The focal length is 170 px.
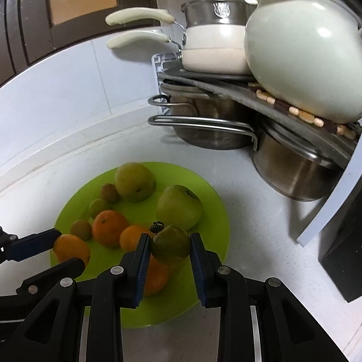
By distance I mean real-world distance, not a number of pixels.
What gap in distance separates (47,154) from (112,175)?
0.247 meters

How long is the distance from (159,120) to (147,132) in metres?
0.131

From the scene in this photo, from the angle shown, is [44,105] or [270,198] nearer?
[270,198]

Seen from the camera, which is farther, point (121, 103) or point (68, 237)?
point (121, 103)

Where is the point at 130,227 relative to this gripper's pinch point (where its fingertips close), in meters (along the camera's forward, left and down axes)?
(0.032, 0.042, 0.001)

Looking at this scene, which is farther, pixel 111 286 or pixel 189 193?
pixel 189 193

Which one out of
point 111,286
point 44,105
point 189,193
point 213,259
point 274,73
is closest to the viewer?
point 111,286

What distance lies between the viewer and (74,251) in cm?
10.9

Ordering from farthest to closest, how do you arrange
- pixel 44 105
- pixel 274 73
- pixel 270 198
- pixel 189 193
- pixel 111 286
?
pixel 44 105, pixel 270 198, pixel 189 193, pixel 274 73, pixel 111 286

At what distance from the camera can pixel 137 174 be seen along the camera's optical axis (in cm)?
20.0

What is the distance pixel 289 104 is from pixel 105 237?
8.86 inches

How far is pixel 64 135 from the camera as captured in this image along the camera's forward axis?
0.332 metres

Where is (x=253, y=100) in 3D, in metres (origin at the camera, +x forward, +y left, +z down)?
(0.148, -0.074, -0.081)

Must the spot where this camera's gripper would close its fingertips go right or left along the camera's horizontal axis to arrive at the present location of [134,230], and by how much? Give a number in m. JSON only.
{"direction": "left", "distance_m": 0.037}

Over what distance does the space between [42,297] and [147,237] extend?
0.087 meters

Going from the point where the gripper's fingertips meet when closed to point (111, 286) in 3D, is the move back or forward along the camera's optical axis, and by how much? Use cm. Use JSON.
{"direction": "back", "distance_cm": 6.6}

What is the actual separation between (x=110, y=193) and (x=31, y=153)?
31.1 cm

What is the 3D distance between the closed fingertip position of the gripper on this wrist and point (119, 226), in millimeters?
67

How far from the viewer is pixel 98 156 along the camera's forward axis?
0.328 m

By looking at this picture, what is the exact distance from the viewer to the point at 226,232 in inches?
6.49

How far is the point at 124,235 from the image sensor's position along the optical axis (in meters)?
0.153

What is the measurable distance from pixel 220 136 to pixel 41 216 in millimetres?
338

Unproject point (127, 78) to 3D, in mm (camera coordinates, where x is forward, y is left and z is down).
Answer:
(334, 118, -242)

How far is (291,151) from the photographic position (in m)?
0.175

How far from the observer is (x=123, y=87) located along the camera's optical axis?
34.5cm

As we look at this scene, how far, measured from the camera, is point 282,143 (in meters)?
0.176

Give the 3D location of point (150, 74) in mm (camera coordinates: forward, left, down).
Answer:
(350, 69, -257)
